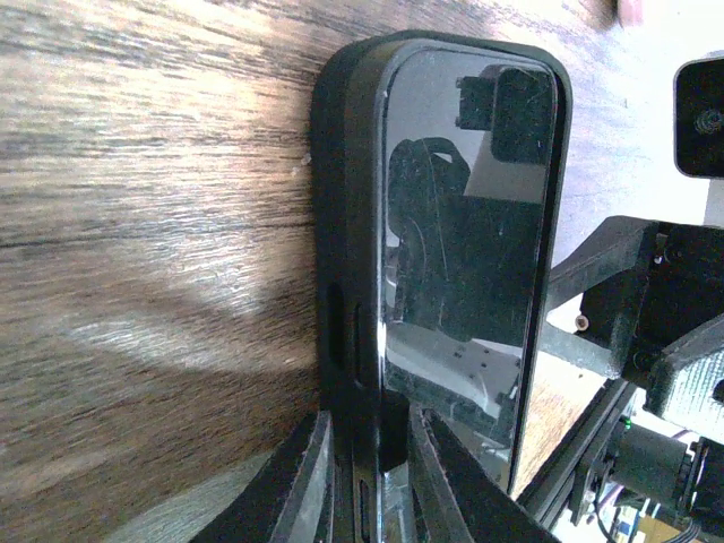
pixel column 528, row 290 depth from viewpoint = 122 millimeters
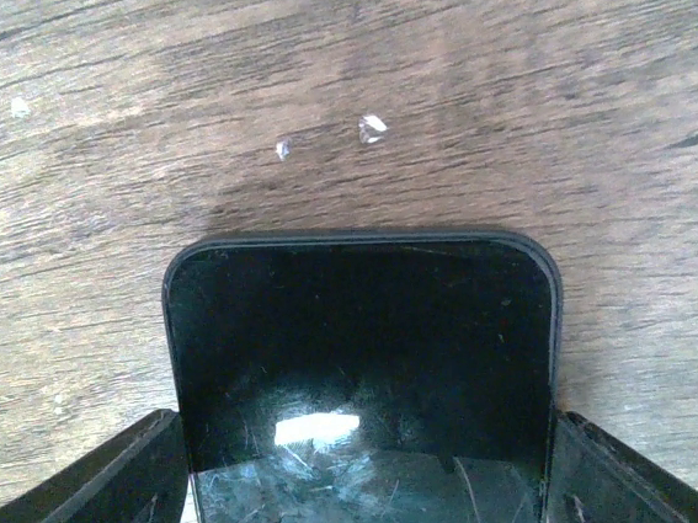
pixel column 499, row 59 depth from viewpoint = 80 millimeters
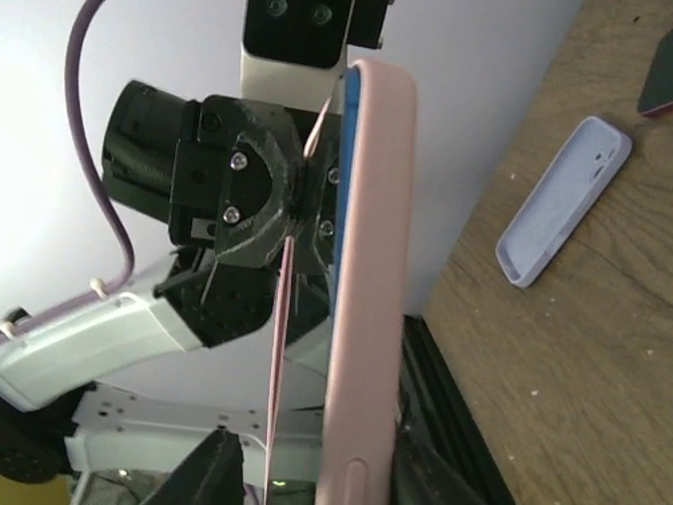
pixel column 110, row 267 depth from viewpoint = 714 millimeters
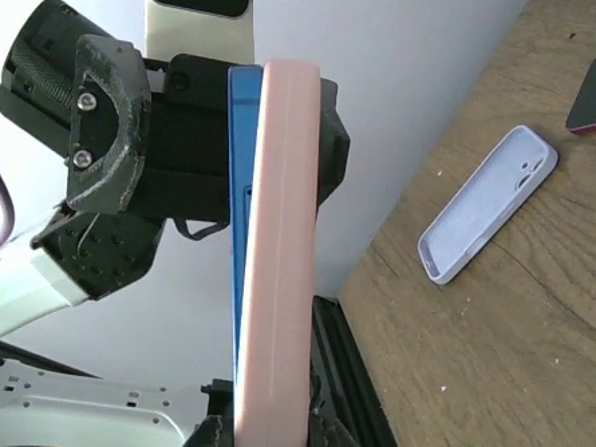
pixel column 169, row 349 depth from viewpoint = 792 millimeters
